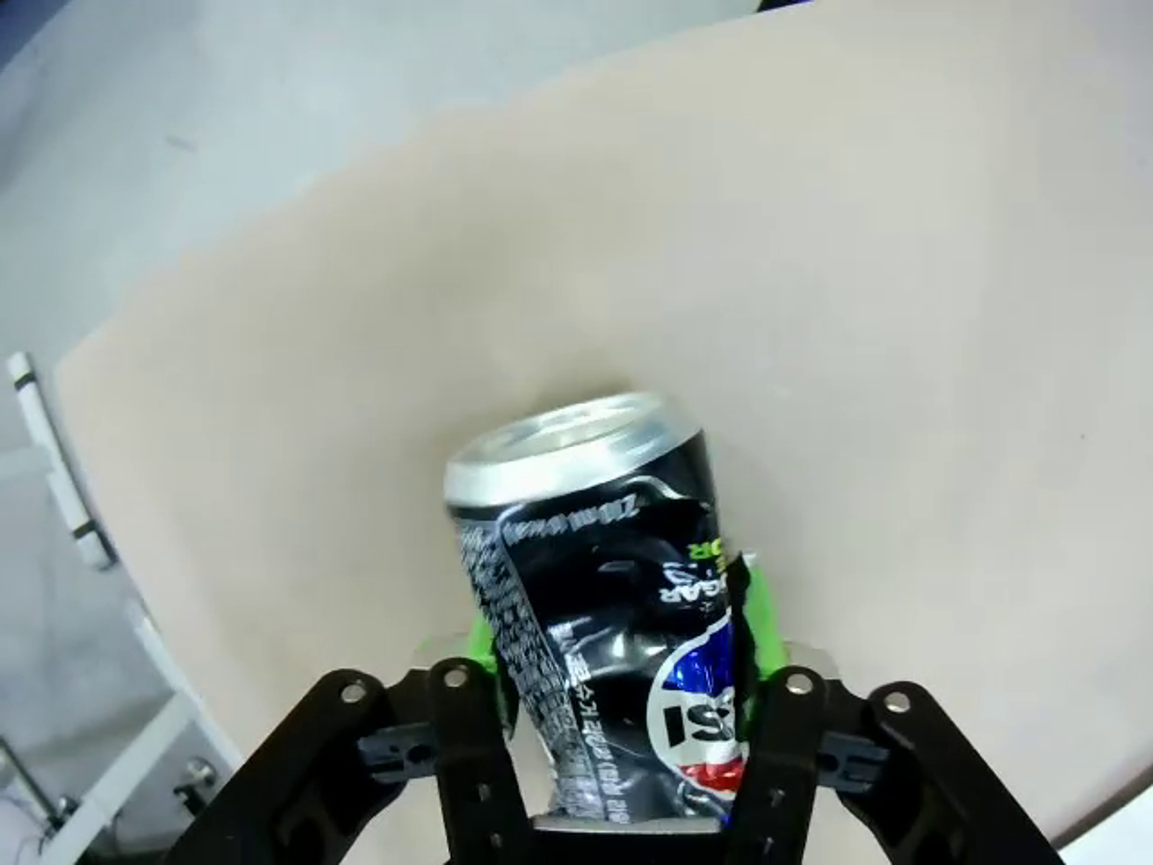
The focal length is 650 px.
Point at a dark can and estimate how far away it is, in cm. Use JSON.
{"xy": [582, 505], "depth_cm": 10.4}
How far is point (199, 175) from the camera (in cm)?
96.4
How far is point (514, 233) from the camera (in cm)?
14.1
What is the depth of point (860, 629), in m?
0.162
